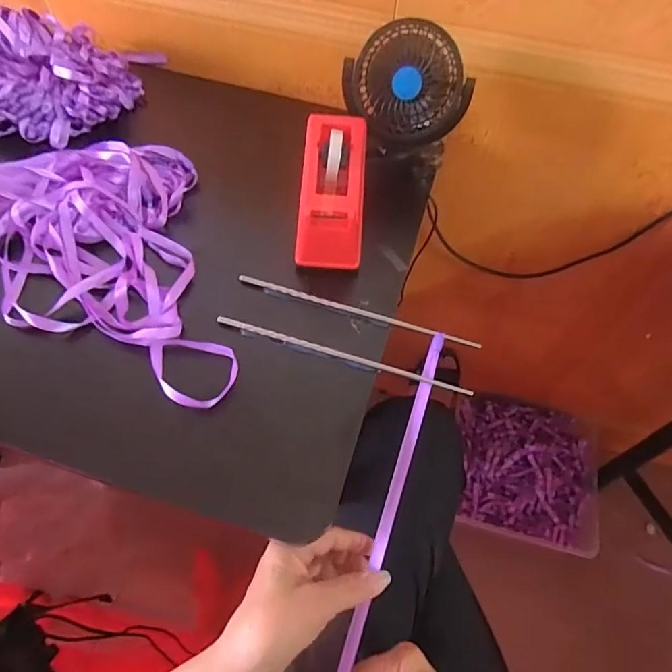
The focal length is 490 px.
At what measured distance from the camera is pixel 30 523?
0.99m

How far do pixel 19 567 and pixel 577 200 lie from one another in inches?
46.83

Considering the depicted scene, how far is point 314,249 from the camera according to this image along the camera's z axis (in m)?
0.43

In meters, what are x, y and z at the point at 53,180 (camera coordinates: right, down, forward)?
(-0.288, -0.159, 0.497)

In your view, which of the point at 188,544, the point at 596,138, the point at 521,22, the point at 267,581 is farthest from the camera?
the point at 188,544

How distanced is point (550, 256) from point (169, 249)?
0.57 metres

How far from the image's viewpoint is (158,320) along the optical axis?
1.371 ft

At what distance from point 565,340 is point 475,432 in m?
0.27

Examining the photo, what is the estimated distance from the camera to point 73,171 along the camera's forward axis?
50.3cm

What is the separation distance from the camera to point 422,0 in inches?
20.14

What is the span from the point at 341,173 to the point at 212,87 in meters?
0.30

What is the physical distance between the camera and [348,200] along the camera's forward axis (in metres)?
0.43

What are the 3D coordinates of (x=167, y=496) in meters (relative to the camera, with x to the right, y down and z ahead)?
(-0.156, 0.149, 0.452)

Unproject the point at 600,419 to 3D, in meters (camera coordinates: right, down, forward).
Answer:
(0.561, 0.177, 1.032)

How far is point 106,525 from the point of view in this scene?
3.395 ft

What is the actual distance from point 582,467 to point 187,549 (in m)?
0.85

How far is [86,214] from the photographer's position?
0.46 m

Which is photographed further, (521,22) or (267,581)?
(521,22)

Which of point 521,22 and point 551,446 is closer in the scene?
point 521,22

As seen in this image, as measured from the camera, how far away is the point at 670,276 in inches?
28.23

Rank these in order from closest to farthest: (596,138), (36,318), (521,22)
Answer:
(36,318) < (521,22) < (596,138)

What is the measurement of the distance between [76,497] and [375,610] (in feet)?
2.71

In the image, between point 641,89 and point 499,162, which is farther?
point 499,162
